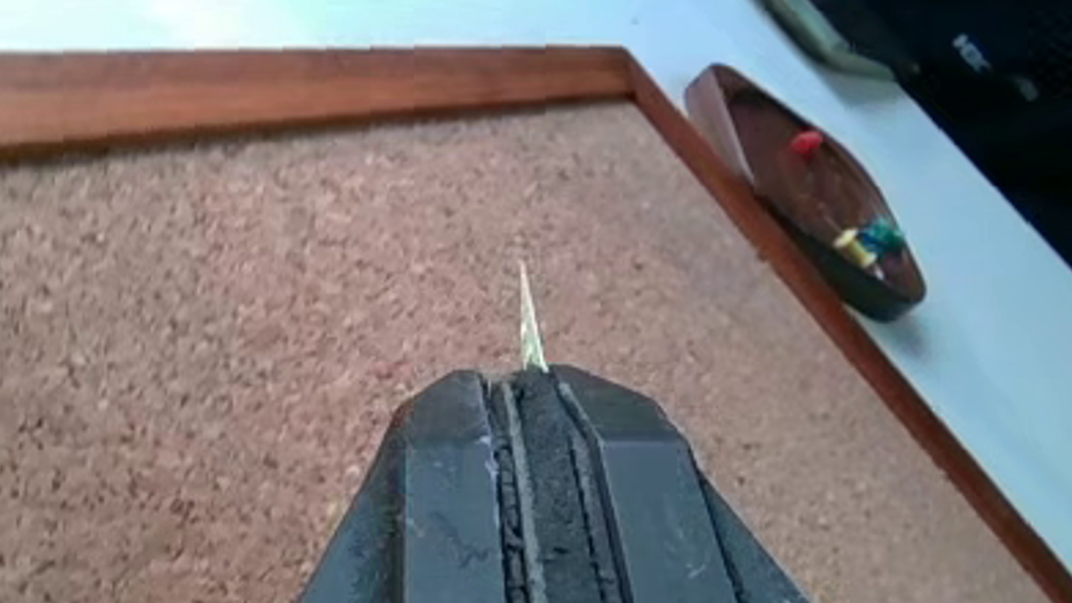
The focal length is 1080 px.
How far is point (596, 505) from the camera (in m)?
0.072
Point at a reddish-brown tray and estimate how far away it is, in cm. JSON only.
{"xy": [812, 185], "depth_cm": 36.4}
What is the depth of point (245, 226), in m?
0.179
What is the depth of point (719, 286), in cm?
27.9
